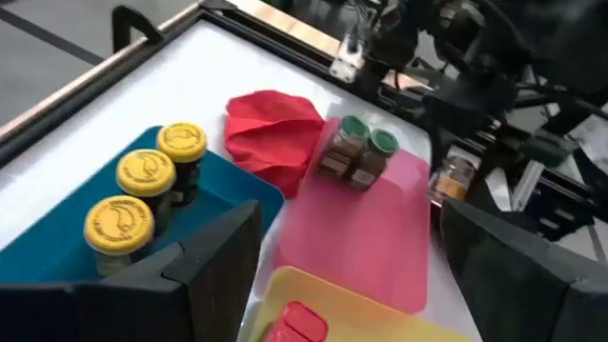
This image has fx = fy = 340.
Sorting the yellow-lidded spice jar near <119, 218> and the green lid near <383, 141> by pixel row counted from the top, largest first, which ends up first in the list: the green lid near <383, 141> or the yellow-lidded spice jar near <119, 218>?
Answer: the yellow-lidded spice jar
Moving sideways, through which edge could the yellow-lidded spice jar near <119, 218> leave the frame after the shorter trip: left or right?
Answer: left
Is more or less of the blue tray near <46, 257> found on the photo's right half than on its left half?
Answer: less
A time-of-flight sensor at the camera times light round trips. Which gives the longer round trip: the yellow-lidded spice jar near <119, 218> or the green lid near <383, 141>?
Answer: the green lid
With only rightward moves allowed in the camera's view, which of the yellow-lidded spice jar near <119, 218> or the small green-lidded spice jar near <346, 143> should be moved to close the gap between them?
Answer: the yellow-lidded spice jar
